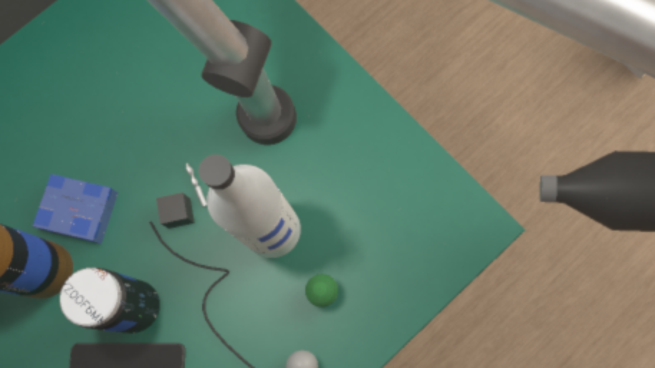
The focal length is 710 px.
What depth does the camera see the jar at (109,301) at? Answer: 81.3cm.
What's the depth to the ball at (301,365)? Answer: 87.5cm.
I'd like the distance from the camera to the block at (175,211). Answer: 94.6cm.
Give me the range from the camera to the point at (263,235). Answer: 81.1cm.
